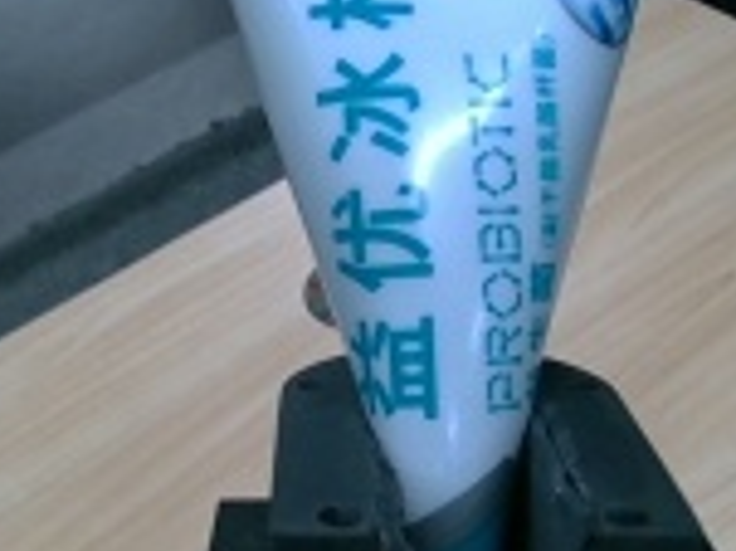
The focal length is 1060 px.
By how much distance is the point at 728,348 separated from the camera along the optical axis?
0.40 meters

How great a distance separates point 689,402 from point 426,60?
32.9 centimetres

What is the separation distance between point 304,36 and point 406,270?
1.9cm

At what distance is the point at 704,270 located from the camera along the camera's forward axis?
428 millimetres

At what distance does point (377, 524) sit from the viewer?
2.99 inches

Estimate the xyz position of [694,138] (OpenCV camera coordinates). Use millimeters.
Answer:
(145, -60, 486)

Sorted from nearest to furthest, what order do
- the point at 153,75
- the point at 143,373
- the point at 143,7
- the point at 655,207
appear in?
1. the point at 143,373
2. the point at 655,207
3. the point at 153,75
4. the point at 143,7

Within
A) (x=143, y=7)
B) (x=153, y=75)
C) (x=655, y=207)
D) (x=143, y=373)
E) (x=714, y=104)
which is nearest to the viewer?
(x=143, y=373)

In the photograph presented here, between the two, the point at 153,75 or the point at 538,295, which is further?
the point at 153,75

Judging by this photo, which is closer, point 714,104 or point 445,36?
point 445,36

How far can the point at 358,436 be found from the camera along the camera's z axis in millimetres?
88

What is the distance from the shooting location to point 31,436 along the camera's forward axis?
16.25 inches

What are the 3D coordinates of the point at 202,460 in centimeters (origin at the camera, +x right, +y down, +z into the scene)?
(-6.3, 7.0, 39.3)

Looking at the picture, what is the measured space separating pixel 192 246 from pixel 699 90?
0.812 ft

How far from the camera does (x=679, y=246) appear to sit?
0.44 m

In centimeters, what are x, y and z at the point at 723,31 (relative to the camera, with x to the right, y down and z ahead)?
(17.5, -11.9, 54.2)

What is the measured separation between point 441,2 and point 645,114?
0.45 metres

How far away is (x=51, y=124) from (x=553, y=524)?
1.67 meters

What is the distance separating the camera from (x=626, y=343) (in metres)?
0.41

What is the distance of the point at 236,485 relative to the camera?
382 millimetres

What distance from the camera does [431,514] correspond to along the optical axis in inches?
3.50

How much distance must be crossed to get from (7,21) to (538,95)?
6.504 feet
